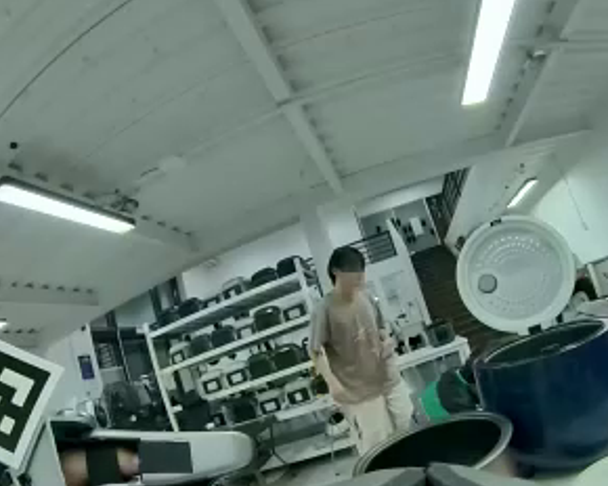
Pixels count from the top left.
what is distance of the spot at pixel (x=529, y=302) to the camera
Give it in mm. 553 mm.
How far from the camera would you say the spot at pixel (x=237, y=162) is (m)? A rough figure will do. 3.09 m.
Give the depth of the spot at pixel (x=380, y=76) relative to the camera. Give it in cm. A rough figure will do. 226 cm.
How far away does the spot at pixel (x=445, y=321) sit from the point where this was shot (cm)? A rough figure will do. 259 cm.
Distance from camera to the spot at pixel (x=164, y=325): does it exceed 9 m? No.
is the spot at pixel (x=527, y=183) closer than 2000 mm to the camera No.
